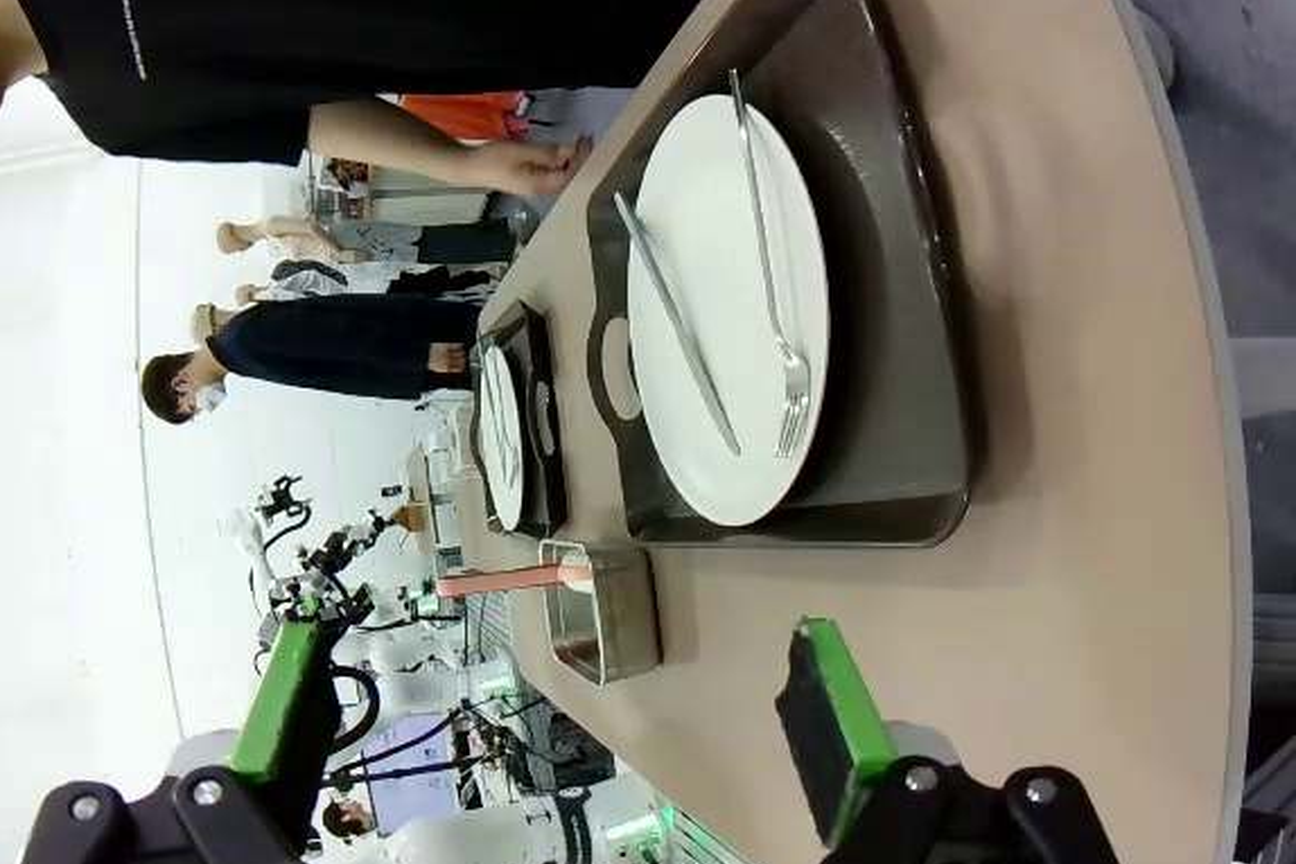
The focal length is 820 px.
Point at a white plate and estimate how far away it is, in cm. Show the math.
Location: (696, 213)
Opposite edges: (728, 98), (728, 524)
Apparent size = 524 − 98 = 426 px
Actual size ≈ 25.5 cm
Depth = focal length × actual size / apparent size = 820 × 25.5 / 426 = 49.1 cm
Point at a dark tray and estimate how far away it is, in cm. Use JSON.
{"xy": [886, 472], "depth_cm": 37.4}
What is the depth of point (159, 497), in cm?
413.3
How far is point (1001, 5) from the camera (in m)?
0.264
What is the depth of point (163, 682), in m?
4.121
